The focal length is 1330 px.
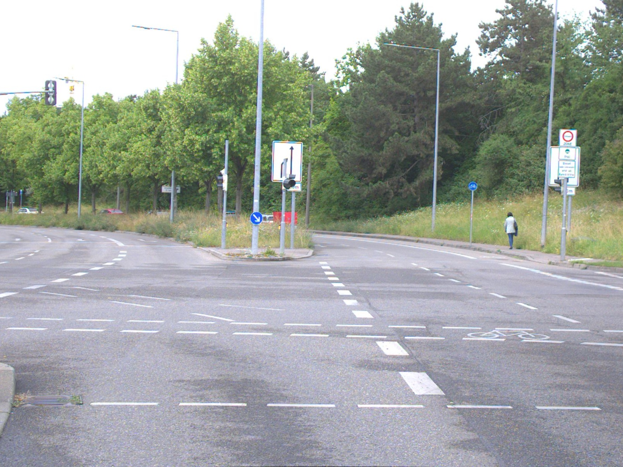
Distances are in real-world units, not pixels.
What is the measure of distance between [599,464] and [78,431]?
348 cm

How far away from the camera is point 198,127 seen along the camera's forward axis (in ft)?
203

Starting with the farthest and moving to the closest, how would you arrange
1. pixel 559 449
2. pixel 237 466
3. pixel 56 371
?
1. pixel 56 371
2. pixel 559 449
3. pixel 237 466

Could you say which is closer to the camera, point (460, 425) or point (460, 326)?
point (460, 425)

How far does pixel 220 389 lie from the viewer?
1113 centimetres

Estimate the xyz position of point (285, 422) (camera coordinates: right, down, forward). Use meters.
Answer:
(-0.19, 1.35, 9.59)

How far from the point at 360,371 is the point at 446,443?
3.81 m

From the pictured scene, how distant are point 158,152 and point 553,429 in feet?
229

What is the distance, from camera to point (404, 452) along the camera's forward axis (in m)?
8.46

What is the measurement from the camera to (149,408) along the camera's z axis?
10.1 m

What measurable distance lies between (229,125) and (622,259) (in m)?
23.3

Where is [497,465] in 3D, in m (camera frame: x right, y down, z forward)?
(1.13, 1.40, 8.10)

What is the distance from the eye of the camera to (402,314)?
66.8 ft

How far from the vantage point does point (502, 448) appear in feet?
28.1

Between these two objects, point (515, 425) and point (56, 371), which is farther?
point (56, 371)

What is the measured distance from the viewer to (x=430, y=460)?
26.8 feet

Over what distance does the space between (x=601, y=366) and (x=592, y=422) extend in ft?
12.0

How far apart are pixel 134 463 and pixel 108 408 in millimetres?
2166

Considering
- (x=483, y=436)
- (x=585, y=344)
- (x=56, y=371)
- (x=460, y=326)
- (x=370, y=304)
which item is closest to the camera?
(x=483, y=436)

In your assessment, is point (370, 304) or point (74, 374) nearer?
point (74, 374)

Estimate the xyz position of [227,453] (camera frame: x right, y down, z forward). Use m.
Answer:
(-0.52, 1.37, 8.34)

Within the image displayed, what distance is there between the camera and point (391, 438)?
8908 mm

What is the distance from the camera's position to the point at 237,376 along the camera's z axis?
11981 millimetres
